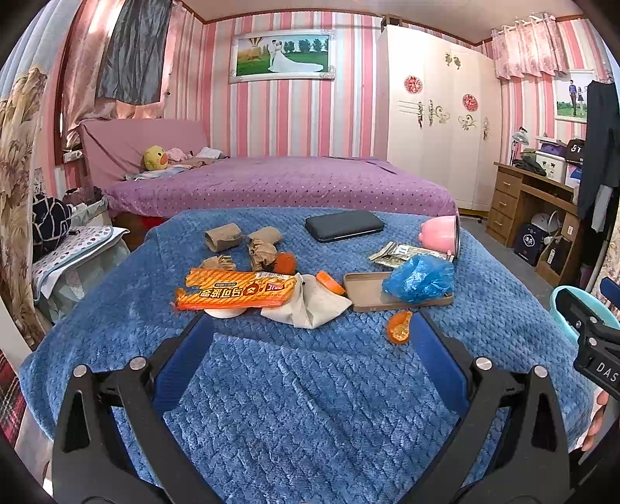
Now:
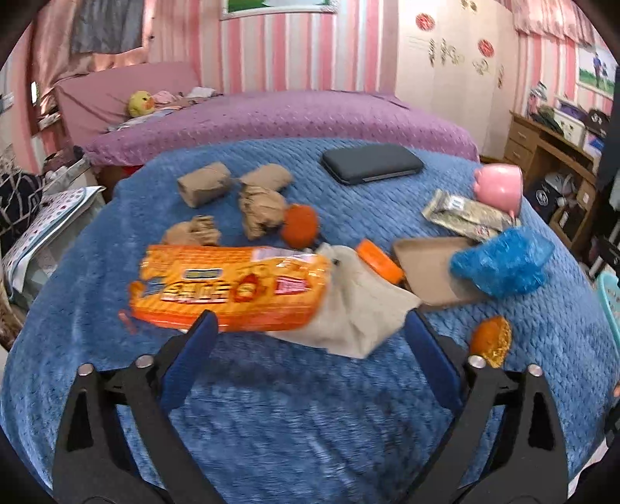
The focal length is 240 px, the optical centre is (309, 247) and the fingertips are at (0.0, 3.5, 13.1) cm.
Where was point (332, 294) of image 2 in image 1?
[297, 295]
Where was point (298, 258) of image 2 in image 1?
[280, 277]
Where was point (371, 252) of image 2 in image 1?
[324, 277]
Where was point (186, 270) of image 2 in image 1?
[216, 282]
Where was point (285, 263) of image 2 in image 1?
[273, 278]
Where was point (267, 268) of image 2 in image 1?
[263, 280]
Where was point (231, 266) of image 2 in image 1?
[242, 281]
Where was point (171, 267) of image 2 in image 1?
[206, 281]
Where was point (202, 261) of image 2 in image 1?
[225, 278]
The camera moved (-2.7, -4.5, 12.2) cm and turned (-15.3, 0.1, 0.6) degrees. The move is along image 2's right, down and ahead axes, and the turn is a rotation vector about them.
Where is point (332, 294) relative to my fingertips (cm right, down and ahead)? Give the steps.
Match in image 1: (297, 295)
Lens distortion: small
Corrected for the turn = (297, 295) rotated by (15.3, -0.1, -0.6) degrees = (297, 230)
Shift in y = 230 - 294 = -64 px
Pixels from centre = 230 - 247 = -17 px
Depth = (focal length × move down - pixels from centre × move ahead) / shift = (240 × (-4.5) - (-17) × 12.2) / (-64) = (-1080 - (-207.4)) / (-64) = -872.6 / (-64) = 13.6 cm
Right of the camera = (x - centre x) × depth / focal length = (332 - 309) × 13.6 / 240 = 1.3 cm
Down from the camera = (y - centre y) × depth / focal length = (294 - 247) × 13.6 / 240 = 2.7 cm
Offset = (right, down, depth) - fingertips = (1.3, 2.7, 13.6) - (0.0, 3.5, 13.1) = (1.3, -0.8, 0.5) cm
Would the fingertips close on that exact spot? maybe
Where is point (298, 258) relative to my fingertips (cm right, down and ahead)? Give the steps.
Match in image 1: (280, 277)
Lens distortion: small
Corrected for the turn = (280, 277) rotated by (15.3, -0.1, -0.6) degrees = (279, 213)
Shift in y = 213 - 258 = -45 px
Pixels from centre = 213 - 247 = -34 px
Depth = (focal length × move down - pixels from centre × move ahead) / shift = (240 × (-4.5) - (-34) × 12.2) / (-45) = (-1080 - (-414.8)) / (-45) = -665.2 / (-45) = 14.8 cm
Right of the camera = (x - centre x) × depth / focal length = (298 - 309) × 14.8 / 240 = -0.7 cm
Down from the camera = (y - centre y) × depth / focal length = (258 - 247) × 14.8 / 240 = 0.7 cm
Offset = (right, down, depth) - fingertips = (-0.7, 0.7, 14.8) - (0.0, 3.5, 13.1) = (-0.7, -2.8, 1.7) cm
Would the fingertips close on that exact spot? no
